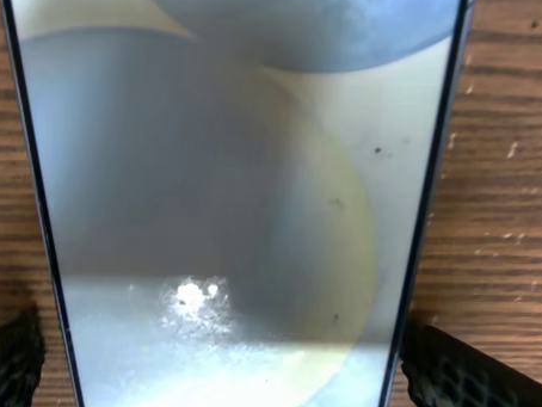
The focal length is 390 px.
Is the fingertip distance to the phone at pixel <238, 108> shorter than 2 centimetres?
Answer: nope
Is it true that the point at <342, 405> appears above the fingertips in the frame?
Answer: nope
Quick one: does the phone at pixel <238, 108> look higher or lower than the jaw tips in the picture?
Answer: higher
